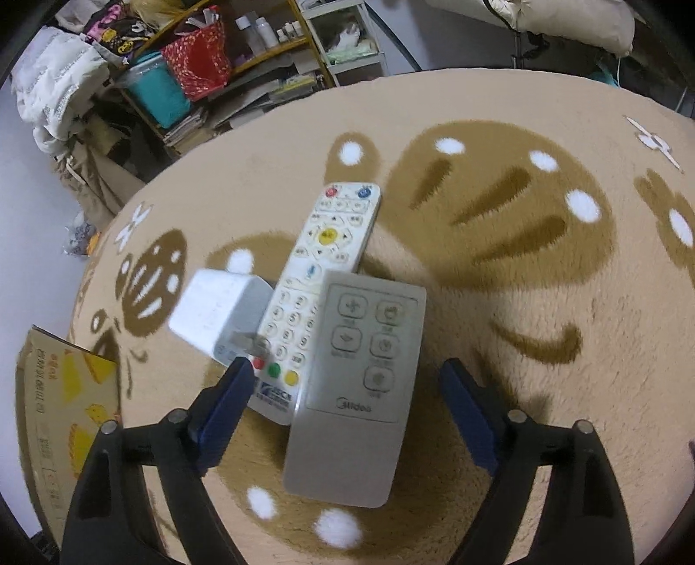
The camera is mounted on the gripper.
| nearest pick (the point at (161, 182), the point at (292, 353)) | the point at (292, 353) |
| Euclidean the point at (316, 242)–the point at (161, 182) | 0.35 metres |
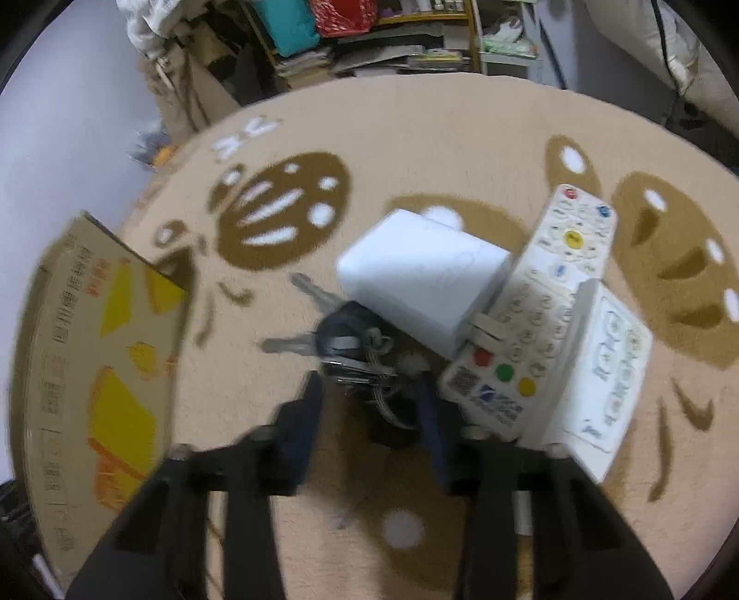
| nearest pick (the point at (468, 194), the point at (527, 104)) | the point at (468, 194) |
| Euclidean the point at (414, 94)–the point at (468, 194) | 0.16 metres |
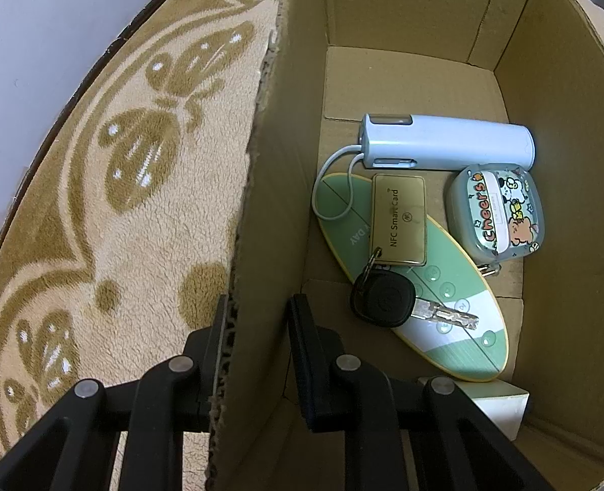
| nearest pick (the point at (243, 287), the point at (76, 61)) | the point at (243, 287) |
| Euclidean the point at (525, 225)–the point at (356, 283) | 0.10 metres |
